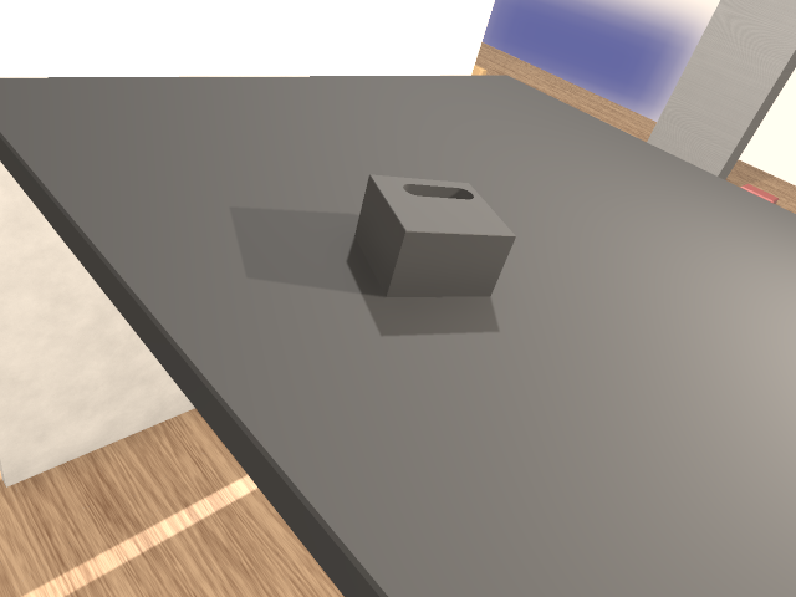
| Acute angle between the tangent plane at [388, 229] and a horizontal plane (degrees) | 90 |
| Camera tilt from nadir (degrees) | 56 |
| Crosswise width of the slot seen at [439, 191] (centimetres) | 2.0 |
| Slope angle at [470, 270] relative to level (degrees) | 90 |
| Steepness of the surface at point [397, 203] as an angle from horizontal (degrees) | 1 |
